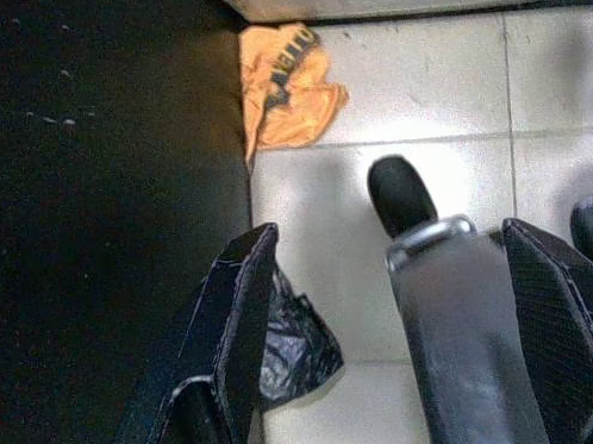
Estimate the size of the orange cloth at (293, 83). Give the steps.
Real size ≈ 15.3 cm
Endpoints: (291, 24), (297, 146)
Apparent size = √((297 − 291)² + (146 − 24)²) = 122 px
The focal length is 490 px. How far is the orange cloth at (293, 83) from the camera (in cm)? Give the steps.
Distance from the camera = focal length × real size / apparent size = 490 × 15.3 / 122 = 61.5 cm
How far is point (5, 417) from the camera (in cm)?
21.4
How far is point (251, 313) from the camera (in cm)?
8.8
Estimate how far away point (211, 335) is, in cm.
7.5
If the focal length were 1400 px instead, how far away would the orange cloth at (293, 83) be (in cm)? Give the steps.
Distance from the camera = focal length × real size / apparent size = 1400 × 15.3 / 122 = 175.6 cm
